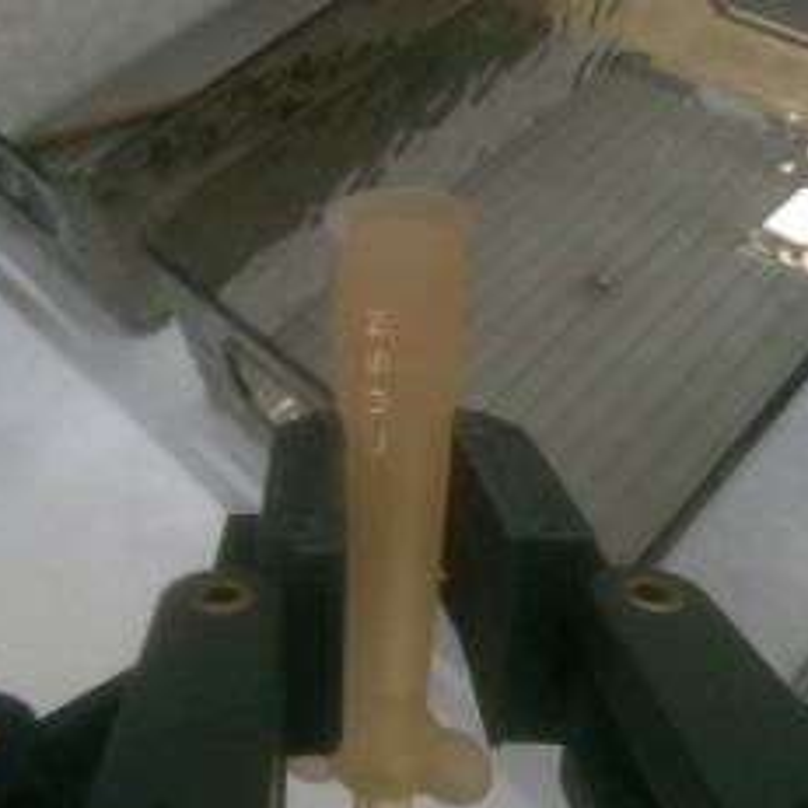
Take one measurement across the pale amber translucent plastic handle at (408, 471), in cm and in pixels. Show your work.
True size ≈ 7.0 cm
Edge pixels: (405, 190), (413, 795)
Apparent size = √((413 - 405)² + (795 - 190)²) = 605 px
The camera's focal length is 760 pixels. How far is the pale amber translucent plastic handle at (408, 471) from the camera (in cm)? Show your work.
Depth = focal length × true size / apparent size = 760 × 7.0 / 605 = 8.8 cm
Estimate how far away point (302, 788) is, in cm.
20.0
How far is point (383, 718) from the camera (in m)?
0.084
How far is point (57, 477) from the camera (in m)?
0.259
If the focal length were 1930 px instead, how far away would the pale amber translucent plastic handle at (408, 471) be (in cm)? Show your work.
Depth = focal length × true size / apparent size = 1930 × 7.0 / 605 = 22.3 cm
